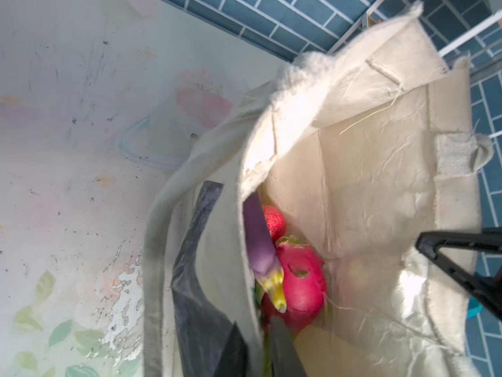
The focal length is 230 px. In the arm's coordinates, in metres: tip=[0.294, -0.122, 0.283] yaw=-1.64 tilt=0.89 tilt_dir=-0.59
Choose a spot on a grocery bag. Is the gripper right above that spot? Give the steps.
Grocery bag: at (354, 143)
Going straight down, the gripper lands at: (150, 283)
Offset right in the image ≈ 0.176 m
Offset up in the image ≈ 0.155 m
Image right, in the arm's axes = (cos(yaw), sin(yaw)) = (cos(-1.64), sin(-1.64)) = (-0.069, -0.998)
Image up, in the arm's axes = (-sin(yaw), cos(yaw)) = (0.998, -0.069)
Move = offset right × image right + offset up × image up = 0.176 × (-0.069, -0.998) + 0.155 × (0.998, -0.069) = (0.143, -0.186) m
Target = tip + move = (0.294, -0.122) + (0.143, -0.186) = (0.437, -0.308) m
Length of the move = √(0.143² + (-0.186)²) = 0.235 m
Lined up (within 0.02 m)? 0.235 ≥ 0.02, so no
